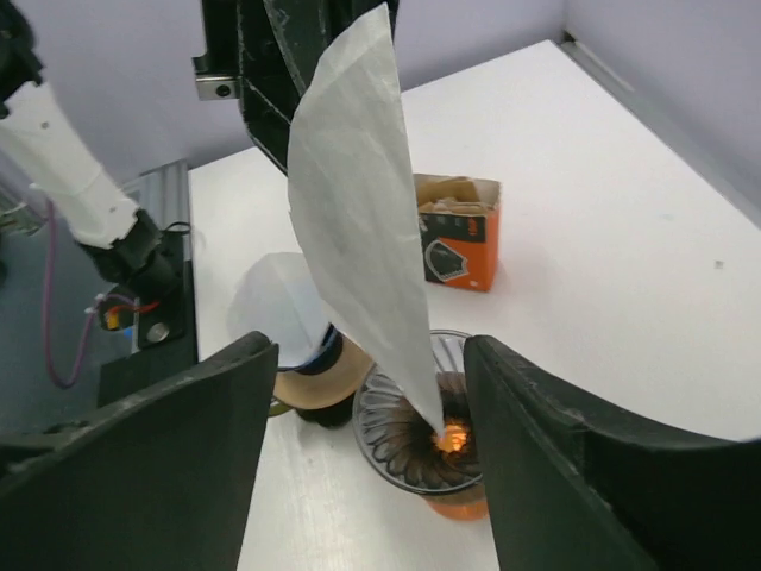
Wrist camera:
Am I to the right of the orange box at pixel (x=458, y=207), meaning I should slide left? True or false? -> False.
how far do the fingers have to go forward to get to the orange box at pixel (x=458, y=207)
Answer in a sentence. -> Projected onto the approach axis, the distance from the fingertips to the orange box at pixel (x=458, y=207) comes to 11.7 in.
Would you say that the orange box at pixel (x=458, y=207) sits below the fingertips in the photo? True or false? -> False.
